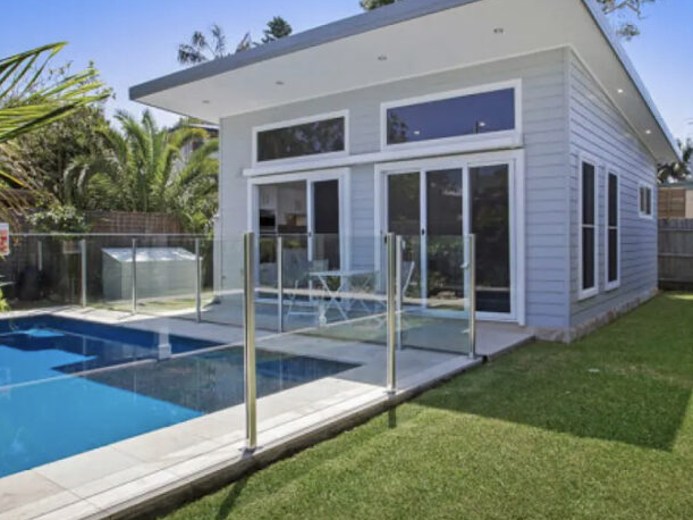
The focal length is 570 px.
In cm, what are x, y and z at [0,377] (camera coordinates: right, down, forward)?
(-257, 88, 449)

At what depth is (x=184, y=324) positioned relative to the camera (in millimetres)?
5644

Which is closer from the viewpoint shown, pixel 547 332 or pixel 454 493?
pixel 454 493

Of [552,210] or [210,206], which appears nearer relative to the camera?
[552,210]

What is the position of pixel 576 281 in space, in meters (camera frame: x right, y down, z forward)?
(2.69, 0.24, 6.43)

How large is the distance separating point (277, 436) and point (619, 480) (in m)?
1.87

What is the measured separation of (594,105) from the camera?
7124mm

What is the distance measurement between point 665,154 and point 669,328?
22.5 ft

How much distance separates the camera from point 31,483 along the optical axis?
112 inches

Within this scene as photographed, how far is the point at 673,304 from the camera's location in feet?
31.7

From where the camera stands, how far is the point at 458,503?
2.59 m

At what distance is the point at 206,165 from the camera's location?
14661 mm

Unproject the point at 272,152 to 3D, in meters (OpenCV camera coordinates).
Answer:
(-1.09, -1.62, 8.72)

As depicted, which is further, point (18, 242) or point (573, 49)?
point (573, 49)

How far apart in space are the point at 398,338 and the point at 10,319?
319 cm

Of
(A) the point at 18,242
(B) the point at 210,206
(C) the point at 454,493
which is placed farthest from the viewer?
(B) the point at 210,206

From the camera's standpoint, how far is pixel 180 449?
3.25 metres

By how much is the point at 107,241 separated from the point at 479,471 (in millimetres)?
4291

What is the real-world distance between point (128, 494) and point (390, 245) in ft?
8.63

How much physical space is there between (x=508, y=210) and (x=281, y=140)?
12.3 ft

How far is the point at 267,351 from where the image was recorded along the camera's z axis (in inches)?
178

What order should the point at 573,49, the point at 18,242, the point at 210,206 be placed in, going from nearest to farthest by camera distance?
the point at 18,242, the point at 573,49, the point at 210,206

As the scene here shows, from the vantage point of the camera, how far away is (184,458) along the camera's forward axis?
10.1ft
